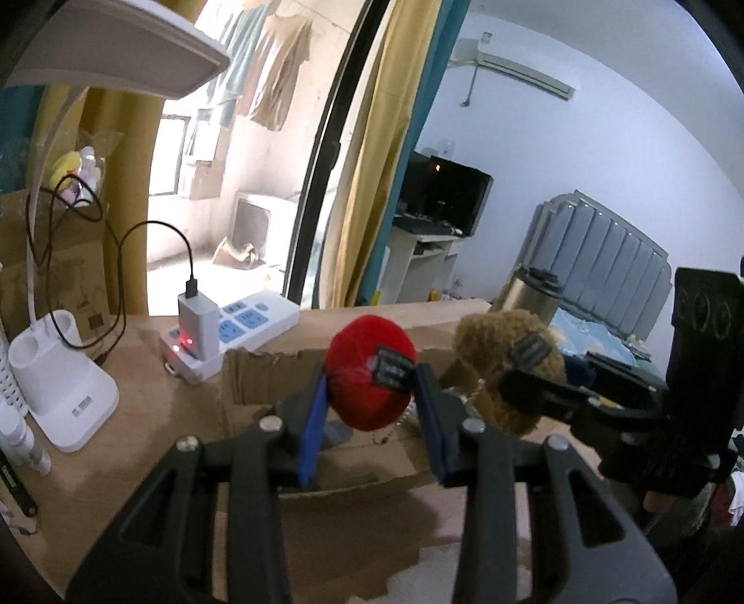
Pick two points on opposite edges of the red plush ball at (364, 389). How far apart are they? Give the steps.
Physical size ≈ 4.9 cm
Edges: (358, 430), (377, 316)
Apparent size = √((377 − 358)² + (430 − 316)²) = 116 px
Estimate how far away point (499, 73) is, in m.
1.513
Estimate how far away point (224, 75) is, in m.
0.912
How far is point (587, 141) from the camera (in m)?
1.438
